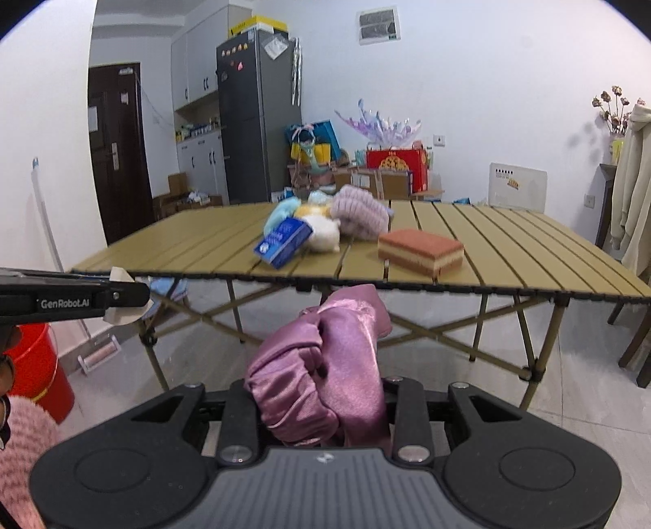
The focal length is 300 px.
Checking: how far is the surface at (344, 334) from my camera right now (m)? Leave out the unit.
0.106
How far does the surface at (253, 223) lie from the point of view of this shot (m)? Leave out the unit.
0.665
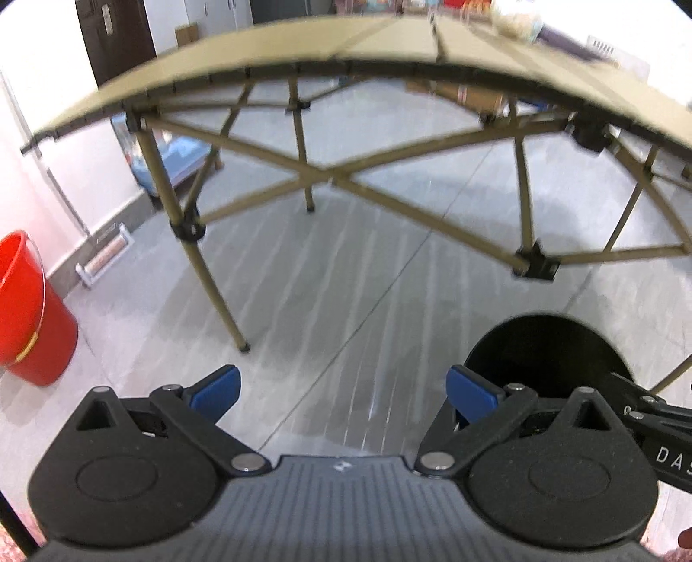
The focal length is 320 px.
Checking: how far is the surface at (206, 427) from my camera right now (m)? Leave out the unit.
0.072
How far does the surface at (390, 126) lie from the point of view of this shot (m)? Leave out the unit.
1.189
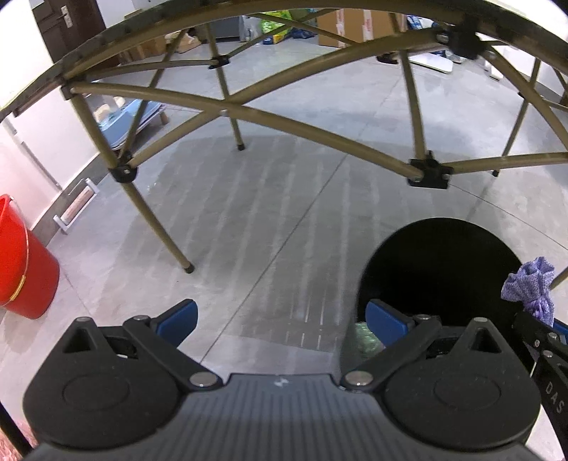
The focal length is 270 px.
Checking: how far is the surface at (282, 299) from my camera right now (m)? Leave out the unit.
0.517
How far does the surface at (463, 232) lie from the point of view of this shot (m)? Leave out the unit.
0.252
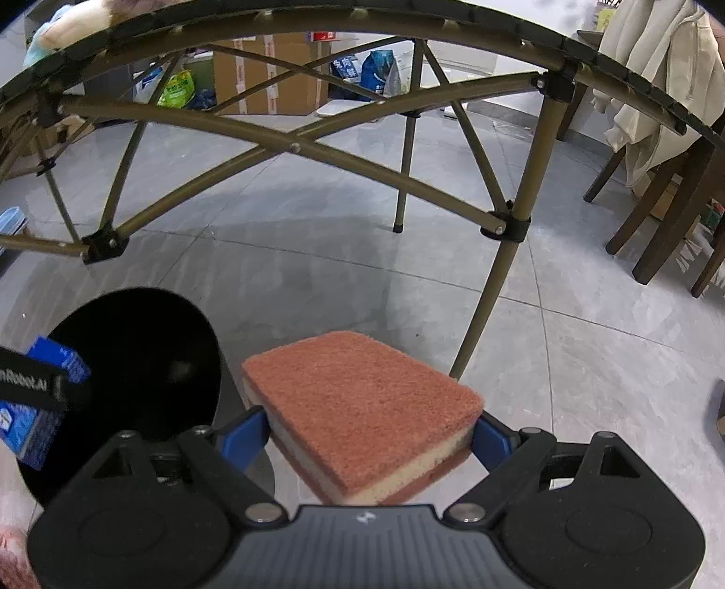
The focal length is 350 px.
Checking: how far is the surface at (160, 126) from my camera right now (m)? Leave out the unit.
1.495
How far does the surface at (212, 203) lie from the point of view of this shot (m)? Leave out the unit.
0.884
